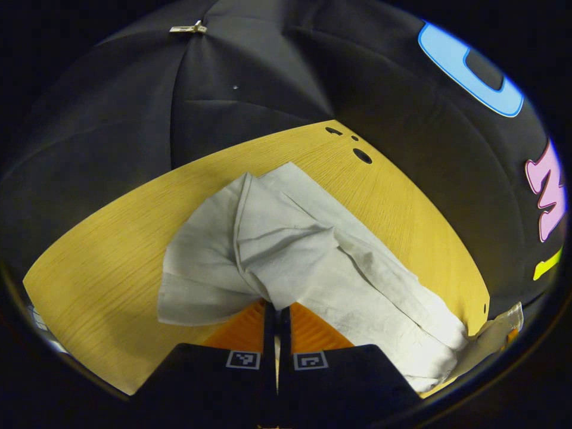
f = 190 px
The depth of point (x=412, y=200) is 362 millimetres.
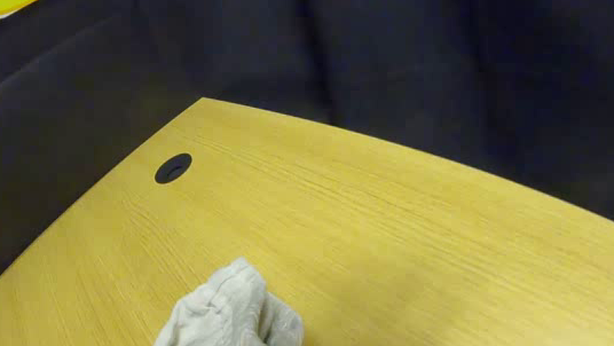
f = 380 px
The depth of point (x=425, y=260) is 233 millimetres.
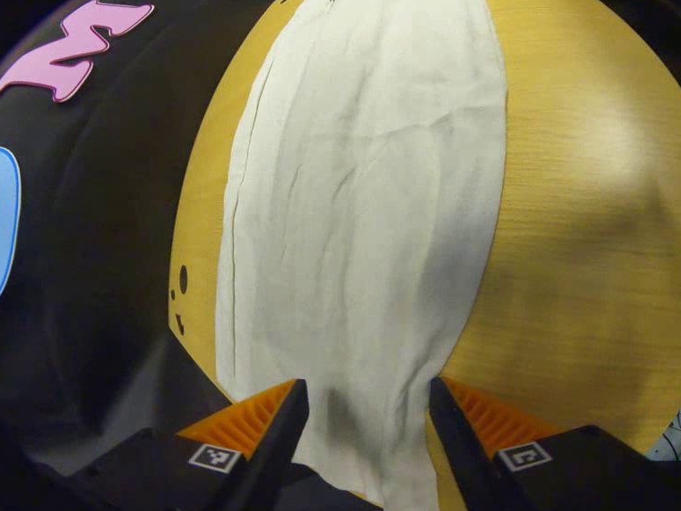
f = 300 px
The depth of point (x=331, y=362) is 188 millimetres.
